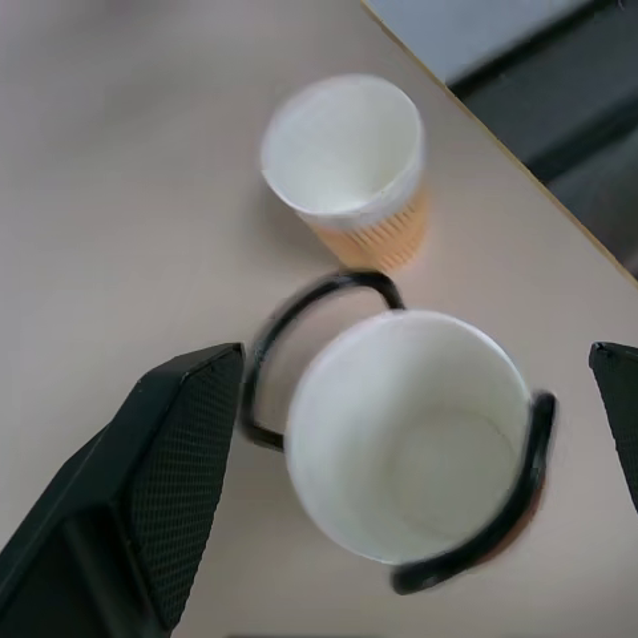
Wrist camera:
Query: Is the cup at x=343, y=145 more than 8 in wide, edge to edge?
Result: No
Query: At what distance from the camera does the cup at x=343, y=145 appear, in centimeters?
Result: 25.8
